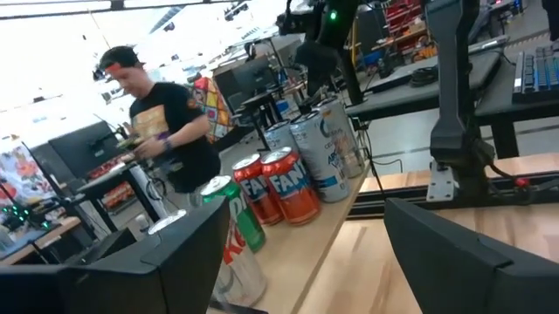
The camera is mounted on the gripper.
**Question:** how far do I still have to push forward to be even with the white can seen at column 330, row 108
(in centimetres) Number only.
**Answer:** 40.2

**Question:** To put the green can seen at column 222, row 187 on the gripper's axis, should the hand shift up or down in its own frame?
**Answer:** down

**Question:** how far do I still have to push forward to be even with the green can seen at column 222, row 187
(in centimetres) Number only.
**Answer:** 29.0

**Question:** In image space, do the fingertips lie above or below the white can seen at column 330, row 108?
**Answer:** below

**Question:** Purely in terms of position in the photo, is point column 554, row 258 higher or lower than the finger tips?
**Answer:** lower

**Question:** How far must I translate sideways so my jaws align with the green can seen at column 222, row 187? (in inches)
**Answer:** left 4.0

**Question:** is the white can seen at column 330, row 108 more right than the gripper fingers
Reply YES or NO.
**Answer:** YES

